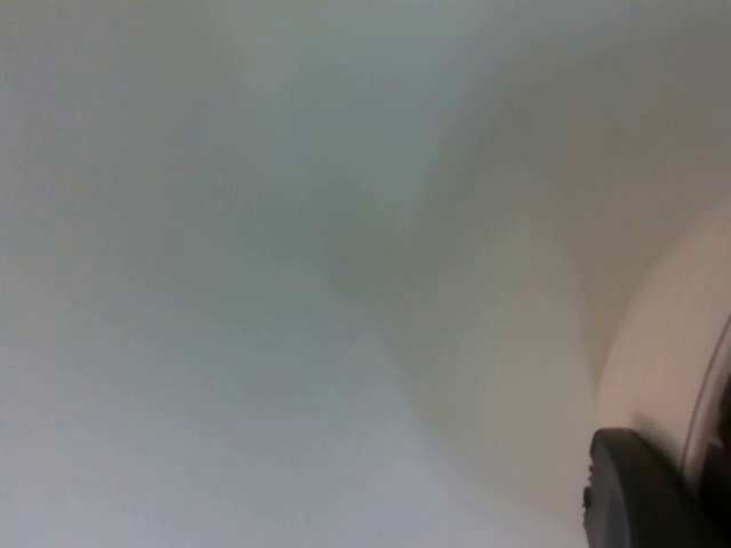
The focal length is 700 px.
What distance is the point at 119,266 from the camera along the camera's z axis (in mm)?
160

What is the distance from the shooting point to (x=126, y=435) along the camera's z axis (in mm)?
165

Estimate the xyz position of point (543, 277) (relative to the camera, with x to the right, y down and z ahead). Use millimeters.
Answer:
(43, -2, 173)

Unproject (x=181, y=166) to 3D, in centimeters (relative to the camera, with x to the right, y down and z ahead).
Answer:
(-4.3, -2.7, 15.9)

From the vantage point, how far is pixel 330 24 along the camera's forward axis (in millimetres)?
159

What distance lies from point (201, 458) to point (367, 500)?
0.042 m

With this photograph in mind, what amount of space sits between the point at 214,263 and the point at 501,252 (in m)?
0.069

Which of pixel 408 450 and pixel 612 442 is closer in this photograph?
pixel 612 442

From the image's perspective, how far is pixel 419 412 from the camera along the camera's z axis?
174 millimetres

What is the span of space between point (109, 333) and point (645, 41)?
14.3 cm

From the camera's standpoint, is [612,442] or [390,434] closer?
[612,442]

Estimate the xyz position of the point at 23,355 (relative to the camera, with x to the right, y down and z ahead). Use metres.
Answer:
(-0.078, 0.016, 0.160)

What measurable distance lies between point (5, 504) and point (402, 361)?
98 mm

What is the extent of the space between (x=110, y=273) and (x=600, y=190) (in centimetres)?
11.7

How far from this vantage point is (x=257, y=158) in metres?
0.160

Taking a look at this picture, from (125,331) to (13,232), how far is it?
0.032 meters

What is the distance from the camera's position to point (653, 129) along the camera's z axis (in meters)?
0.171

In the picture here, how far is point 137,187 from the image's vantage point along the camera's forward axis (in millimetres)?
158

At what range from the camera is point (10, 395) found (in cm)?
16.1

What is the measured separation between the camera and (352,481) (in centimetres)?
17.4

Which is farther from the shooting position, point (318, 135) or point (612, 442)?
point (318, 135)
